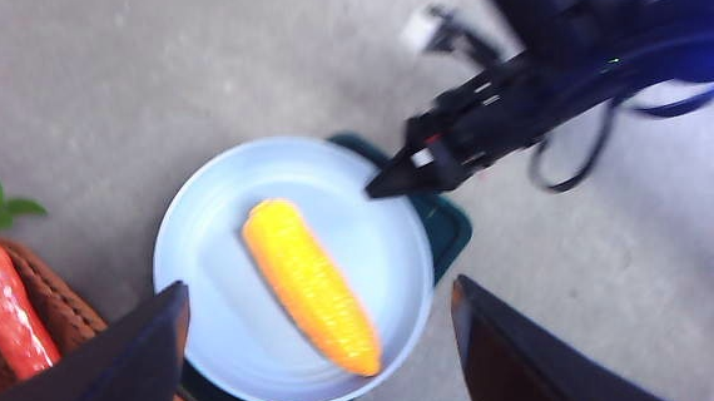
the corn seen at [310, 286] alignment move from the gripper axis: 10 mm left, 164 mm down
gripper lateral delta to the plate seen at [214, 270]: 88 mm left
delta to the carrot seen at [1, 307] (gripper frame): 205 mm left, 147 mm down, 203 mm forward
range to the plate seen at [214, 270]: 461 mm
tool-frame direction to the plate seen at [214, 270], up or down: down
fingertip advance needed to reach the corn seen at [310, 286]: 253 mm
